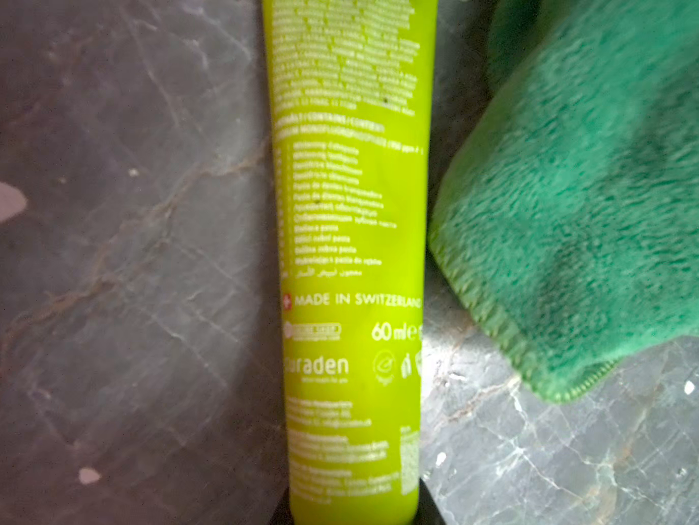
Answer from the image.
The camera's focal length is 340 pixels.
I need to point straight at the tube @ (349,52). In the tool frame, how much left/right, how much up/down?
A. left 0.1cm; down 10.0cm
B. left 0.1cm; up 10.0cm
B

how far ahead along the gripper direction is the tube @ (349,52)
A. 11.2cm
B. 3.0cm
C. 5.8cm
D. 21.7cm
B

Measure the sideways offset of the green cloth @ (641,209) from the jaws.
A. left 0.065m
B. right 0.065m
B

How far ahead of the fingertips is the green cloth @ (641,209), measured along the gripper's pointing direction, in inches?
0.6in

